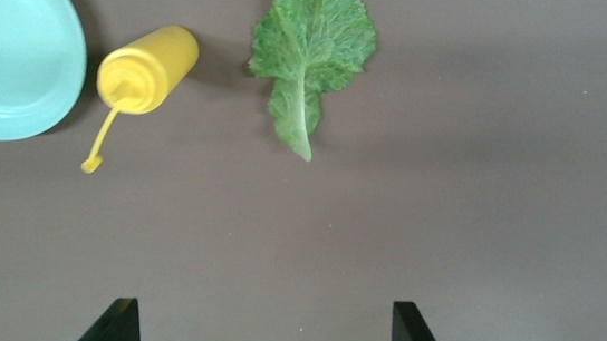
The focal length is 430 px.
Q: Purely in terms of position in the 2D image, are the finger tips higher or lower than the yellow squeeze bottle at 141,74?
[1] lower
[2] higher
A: [1]
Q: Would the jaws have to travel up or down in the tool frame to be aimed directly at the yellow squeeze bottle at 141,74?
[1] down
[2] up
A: [2]
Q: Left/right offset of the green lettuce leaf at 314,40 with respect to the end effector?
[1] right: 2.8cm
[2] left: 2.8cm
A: [1]
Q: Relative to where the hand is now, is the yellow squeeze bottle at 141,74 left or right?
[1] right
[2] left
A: [2]
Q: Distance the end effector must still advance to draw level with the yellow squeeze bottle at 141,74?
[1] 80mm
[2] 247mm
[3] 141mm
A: [3]
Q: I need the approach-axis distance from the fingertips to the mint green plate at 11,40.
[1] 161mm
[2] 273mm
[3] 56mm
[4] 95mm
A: [2]
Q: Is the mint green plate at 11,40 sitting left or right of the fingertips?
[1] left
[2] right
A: [1]
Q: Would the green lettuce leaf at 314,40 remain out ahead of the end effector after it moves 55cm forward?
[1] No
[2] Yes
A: [1]
